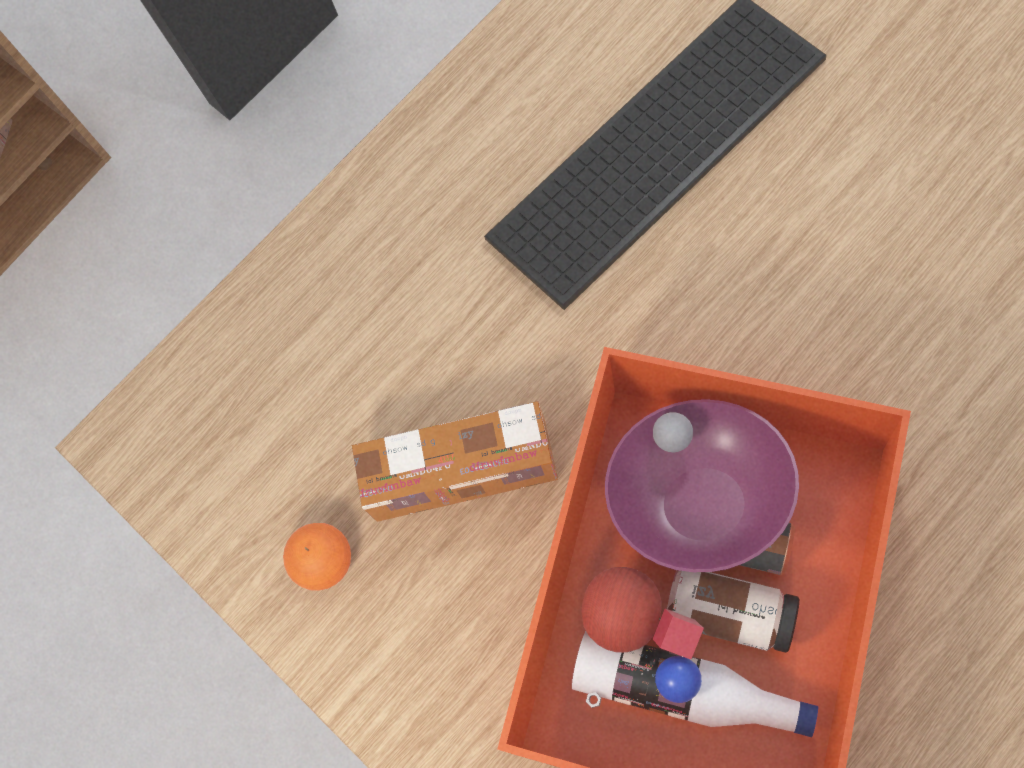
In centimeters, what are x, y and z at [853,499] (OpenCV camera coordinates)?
(35.2, 11.9, 124.1)

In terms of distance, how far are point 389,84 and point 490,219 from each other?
126.9cm

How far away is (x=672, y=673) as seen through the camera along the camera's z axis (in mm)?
1109

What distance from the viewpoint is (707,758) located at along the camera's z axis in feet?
3.862

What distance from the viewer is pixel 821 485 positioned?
1.250 metres

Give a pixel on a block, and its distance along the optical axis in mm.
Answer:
(678, 634), 1112 mm

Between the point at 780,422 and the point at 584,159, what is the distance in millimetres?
384

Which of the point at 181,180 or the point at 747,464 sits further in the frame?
the point at 181,180

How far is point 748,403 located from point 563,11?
22.53 inches

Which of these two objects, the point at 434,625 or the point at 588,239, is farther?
the point at 588,239

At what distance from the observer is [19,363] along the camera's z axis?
2.465 m

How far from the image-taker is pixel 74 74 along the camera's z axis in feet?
8.817

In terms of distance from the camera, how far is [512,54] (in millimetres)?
1477

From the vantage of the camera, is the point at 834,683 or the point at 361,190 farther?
the point at 361,190

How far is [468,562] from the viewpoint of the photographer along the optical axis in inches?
50.21

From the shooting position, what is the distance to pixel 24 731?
2211 mm

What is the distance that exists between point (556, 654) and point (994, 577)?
1.456 feet

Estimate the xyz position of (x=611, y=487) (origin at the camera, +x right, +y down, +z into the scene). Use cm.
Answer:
(9.8, 10.2, 118.4)

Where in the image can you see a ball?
(678,679)
